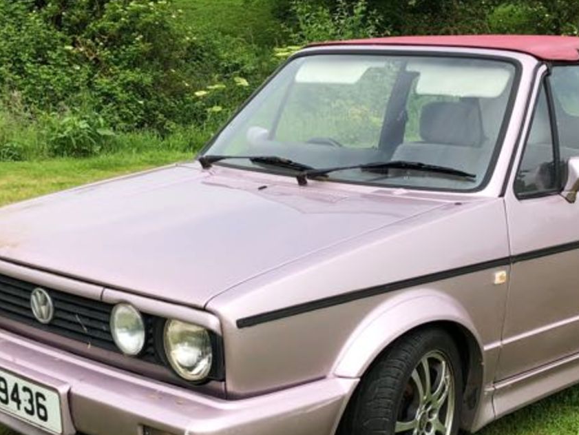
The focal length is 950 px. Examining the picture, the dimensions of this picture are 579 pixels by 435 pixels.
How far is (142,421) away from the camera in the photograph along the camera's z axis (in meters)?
2.68

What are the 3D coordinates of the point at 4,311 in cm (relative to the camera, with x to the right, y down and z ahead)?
(-99, 33, 336)

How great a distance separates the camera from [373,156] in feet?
12.3

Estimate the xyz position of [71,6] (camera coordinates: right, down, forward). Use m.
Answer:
(-3.66, -3.52, 16.67)

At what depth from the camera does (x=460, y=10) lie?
22049 millimetres

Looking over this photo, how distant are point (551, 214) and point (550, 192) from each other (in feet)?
0.31

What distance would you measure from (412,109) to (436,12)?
62.2 feet

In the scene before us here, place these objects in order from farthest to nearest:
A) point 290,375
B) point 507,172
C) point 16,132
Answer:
1. point 16,132
2. point 507,172
3. point 290,375

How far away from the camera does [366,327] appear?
2942 mm

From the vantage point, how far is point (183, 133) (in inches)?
551

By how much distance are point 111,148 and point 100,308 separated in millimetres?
10105

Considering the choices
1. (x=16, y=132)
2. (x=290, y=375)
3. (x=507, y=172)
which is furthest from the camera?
(x=16, y=132)

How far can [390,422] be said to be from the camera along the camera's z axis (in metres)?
2.96

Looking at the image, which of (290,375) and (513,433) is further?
(513,433)

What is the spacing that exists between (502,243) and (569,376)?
0.82 metres

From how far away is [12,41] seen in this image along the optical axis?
1578cm

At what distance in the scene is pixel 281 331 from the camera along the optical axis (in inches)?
107

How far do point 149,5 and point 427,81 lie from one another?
13.2 m

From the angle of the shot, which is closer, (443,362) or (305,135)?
(443,362)

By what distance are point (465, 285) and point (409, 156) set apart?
2.11ft

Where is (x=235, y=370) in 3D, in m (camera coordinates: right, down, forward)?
(-0.15, 0.43, 2.67)

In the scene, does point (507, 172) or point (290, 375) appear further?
point (507, 172)

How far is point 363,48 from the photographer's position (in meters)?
4.23
